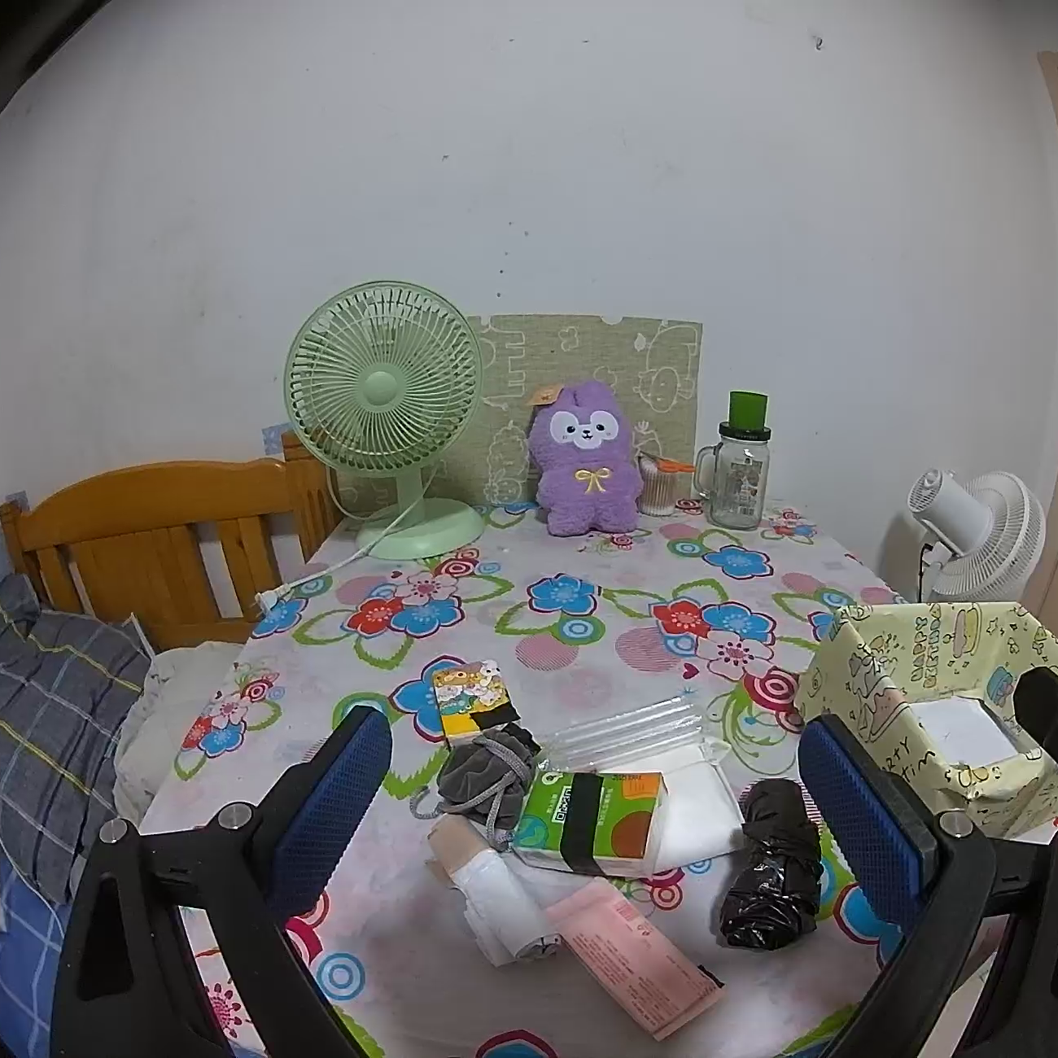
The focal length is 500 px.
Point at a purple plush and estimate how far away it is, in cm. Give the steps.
Position in the image: (585, 461)
Endpoints: (536, 466), (634, 452)
Size in pixels = √((634 − 536)² + (466 − 452)²) = 99 px
Physical size ≈ 13.4 cm
Distance = focal length × physical size / size in pixels = 500 × 13.4 / 99 = 67.7 cm
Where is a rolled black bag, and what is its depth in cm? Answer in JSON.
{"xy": [772, 872], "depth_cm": 20.4}
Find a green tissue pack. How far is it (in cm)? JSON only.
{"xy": [592, 823], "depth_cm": 23.4}
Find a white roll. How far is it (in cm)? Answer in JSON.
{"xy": [506, 904], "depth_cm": 20.6}
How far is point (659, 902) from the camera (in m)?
0.223
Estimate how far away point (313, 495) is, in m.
0.668
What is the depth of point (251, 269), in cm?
53.3
